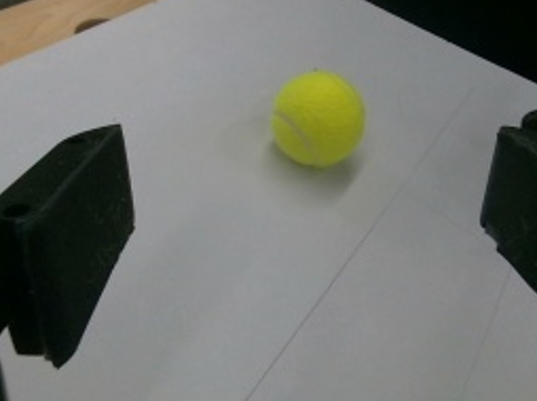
**How much is the width of the ball?**
about 6.3 centimetres

**Tell me the distance between the camera and the ball.**
about 29.6 centimetres

